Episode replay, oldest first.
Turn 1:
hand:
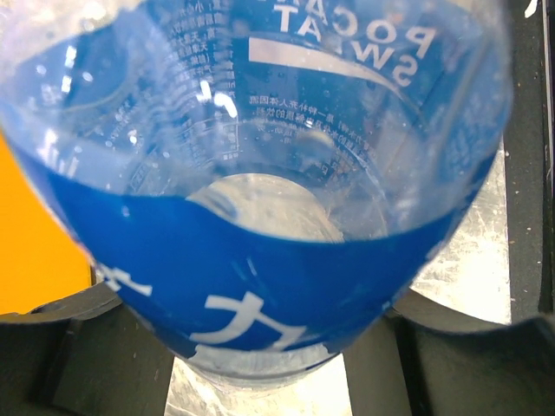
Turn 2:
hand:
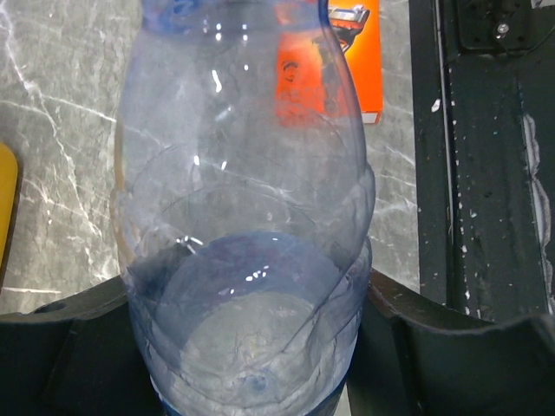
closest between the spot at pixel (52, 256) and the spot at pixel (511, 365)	the spot at pixel (511, 365)
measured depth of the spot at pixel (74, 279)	325mm
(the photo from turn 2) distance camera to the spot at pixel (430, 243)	300mm
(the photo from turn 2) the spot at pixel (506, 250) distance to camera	285mm
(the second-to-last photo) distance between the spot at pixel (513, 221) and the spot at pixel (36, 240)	403mm
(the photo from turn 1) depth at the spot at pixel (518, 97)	252mm
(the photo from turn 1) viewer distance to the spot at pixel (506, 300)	251mm
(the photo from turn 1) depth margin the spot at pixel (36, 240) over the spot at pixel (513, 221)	45mm
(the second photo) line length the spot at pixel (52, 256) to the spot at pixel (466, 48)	461mm
